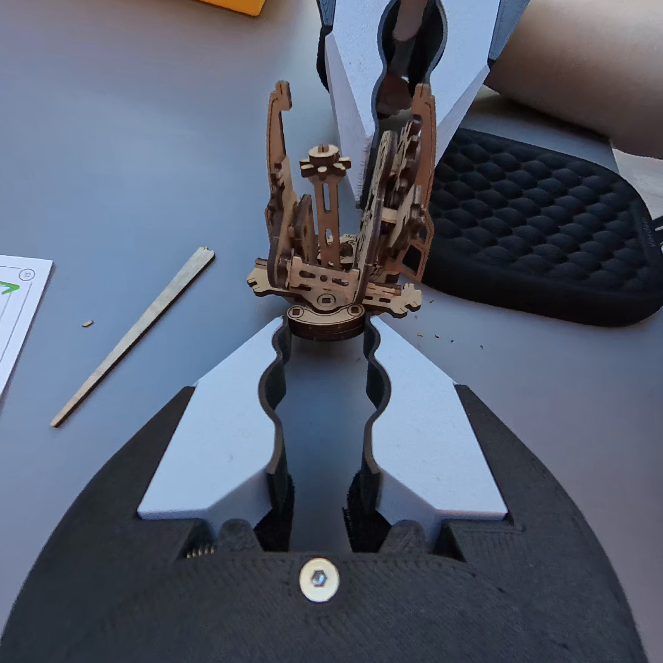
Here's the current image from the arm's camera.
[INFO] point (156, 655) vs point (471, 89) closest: Point (156, 655).
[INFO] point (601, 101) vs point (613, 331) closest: Point (613, 331).
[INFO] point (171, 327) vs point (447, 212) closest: Point (171, 327).
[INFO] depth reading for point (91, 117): 205 mm.
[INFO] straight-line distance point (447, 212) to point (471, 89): 64 mm.
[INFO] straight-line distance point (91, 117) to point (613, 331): 338 mm.
